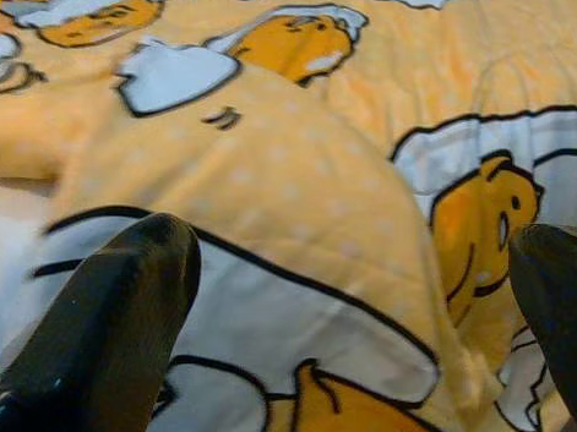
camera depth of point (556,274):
3 in
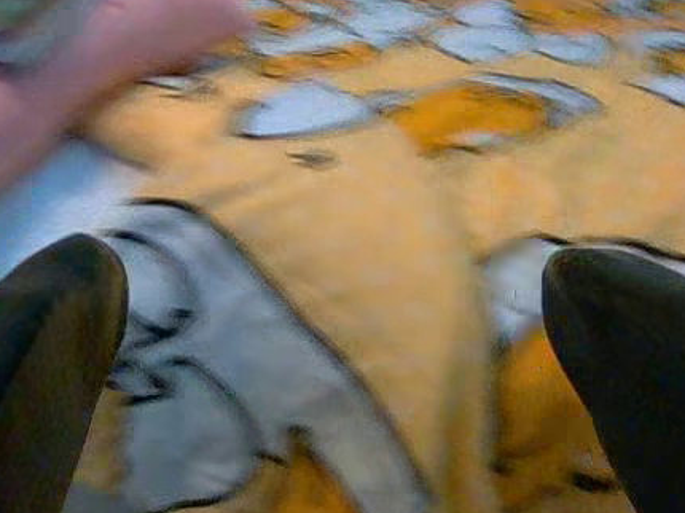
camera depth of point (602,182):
18 in
